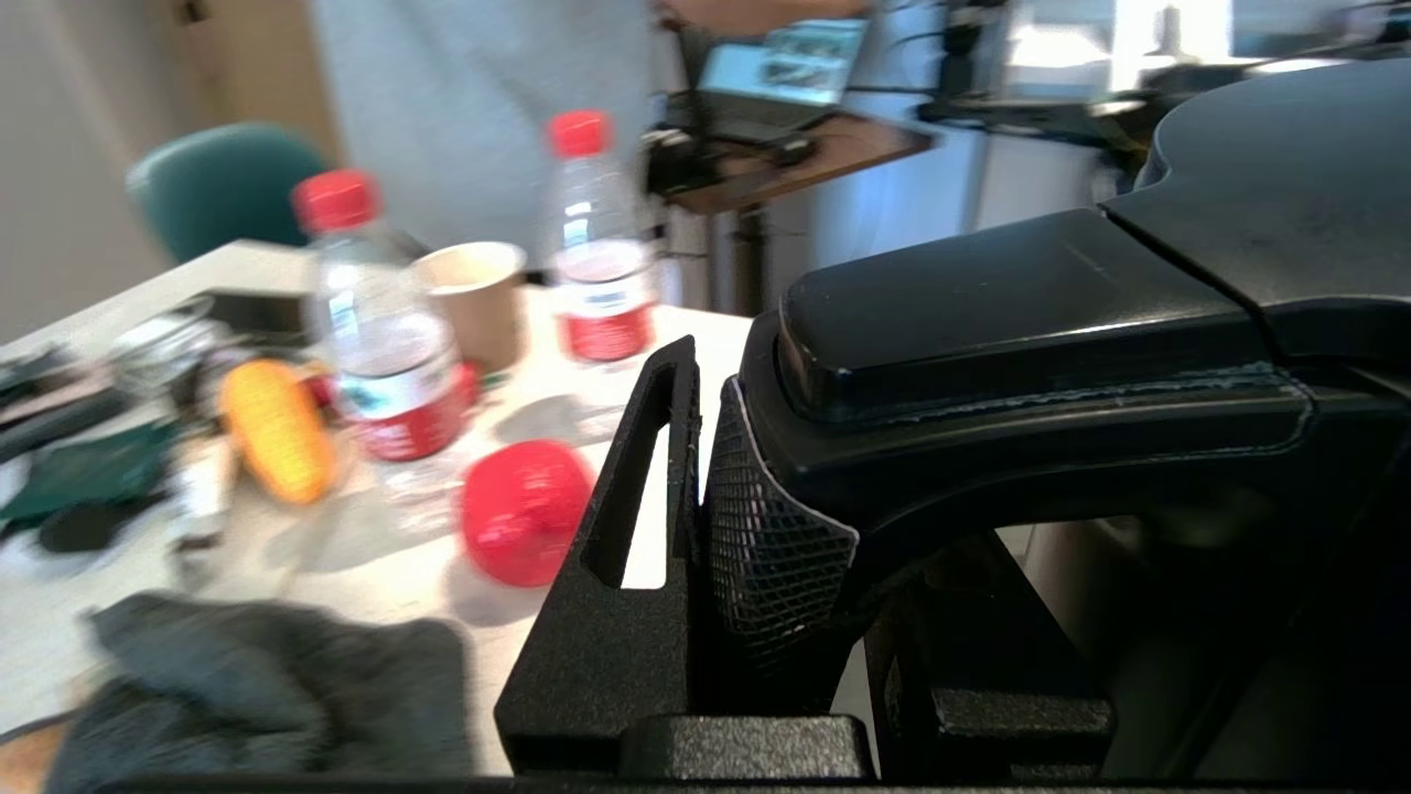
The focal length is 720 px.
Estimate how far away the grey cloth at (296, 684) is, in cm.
31.0
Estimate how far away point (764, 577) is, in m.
0.077
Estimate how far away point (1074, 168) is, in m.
1.447
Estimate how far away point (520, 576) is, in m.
0.373
